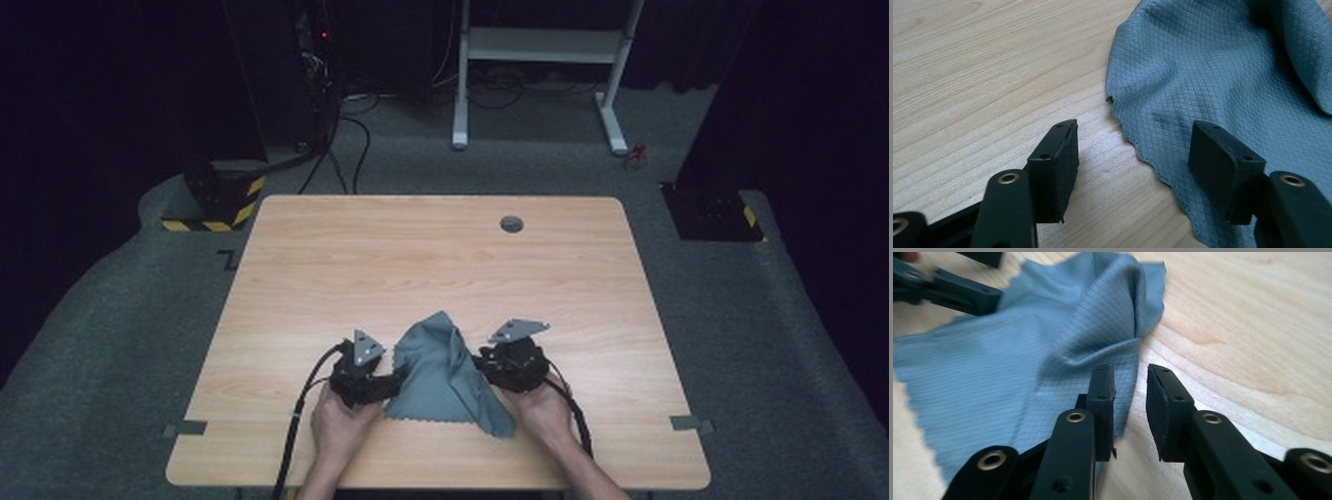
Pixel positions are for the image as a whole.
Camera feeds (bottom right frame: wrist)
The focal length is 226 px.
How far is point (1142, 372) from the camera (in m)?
0.133
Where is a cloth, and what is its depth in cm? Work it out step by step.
Position in the image: (1048, 340)
Edges: (906, 393), (1152, 327)
Apparent span = sqrt((1152 - 906)**2 + (393 - 327)**2) = 255 px
True span ~ 16.6 cm
Depth = focal length * true span / apparent span = 226 * 16.6 / 255 = 14.7 cm
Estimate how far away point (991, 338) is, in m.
0.160
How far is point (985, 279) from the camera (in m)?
0.190
